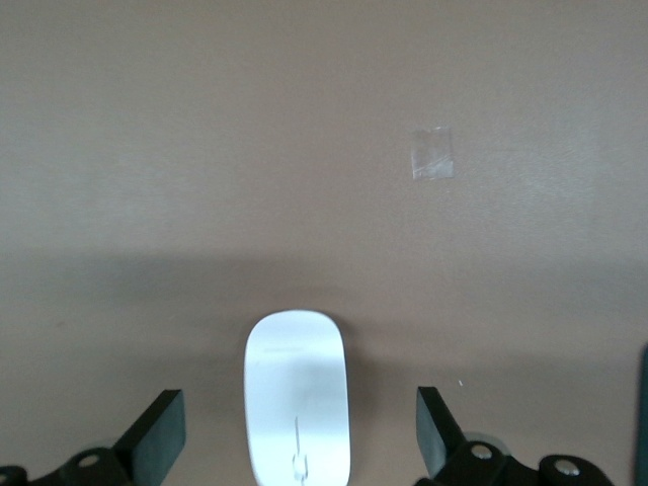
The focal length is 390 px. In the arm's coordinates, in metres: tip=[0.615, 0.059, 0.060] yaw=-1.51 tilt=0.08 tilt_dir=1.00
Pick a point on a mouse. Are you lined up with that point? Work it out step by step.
Mouse: at (298, 390)
Going straight down, the gripper lands at: (315, 354)
Offset right in the image ≈ -0.009 m
Offset up in the image ≈ -0.020 m
Image right, in the arm's axes = (cos(yaw), sin(yaw)) = (cos(-1.51), sin(-1.51)) = (0.061, -0.998)
Image up, in the arm's axes = (-sin(yaw), cos(yaw)) = (0.998, 0.061)
Move = offset right × image right + offset up × image up = -0.009 × (0.061, -0.998) + (-0.020) × (0.998, 0.061) = (-0.021, 0.008) m
New position = tip + move = (0.615, 0.059) + (-0.021, 0.008) = (0.594, 0.067) m
Length of the move = √((-0.021)² + 0.008²) = 0.022 m
Lined up (within 0.02 m)? 0.022 ≥ 0.02, so no
